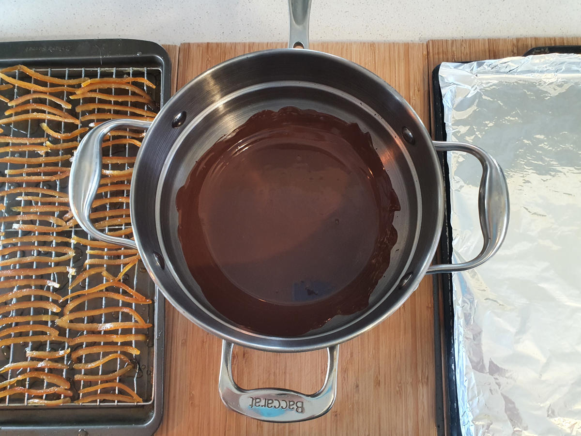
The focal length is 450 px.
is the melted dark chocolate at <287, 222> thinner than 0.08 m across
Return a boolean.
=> False
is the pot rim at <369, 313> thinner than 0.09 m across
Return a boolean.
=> False
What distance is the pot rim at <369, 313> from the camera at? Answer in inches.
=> ~14.0 in.
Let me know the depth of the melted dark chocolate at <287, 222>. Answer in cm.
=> ~40.4 cm.
